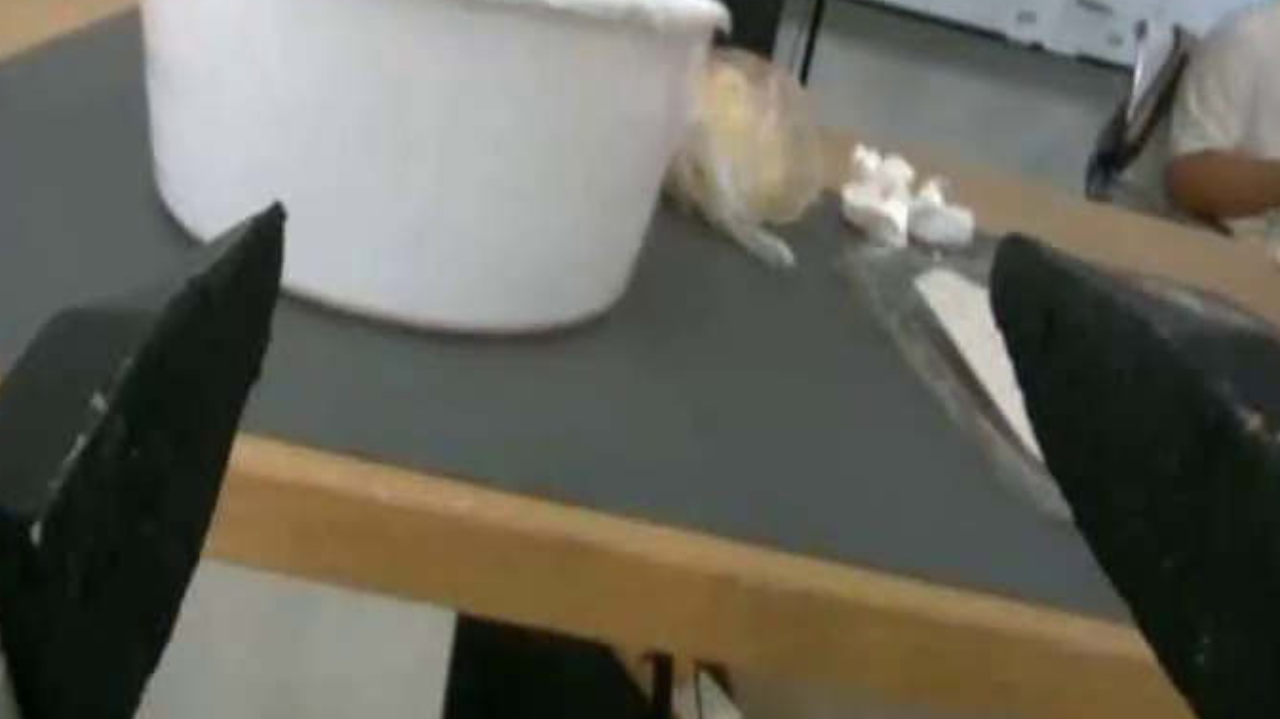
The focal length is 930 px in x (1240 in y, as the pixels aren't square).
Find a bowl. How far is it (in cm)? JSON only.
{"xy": [413, 115], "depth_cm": 26.6}
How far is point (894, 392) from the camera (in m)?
0.357
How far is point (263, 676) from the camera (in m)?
1.057
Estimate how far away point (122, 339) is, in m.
0.090
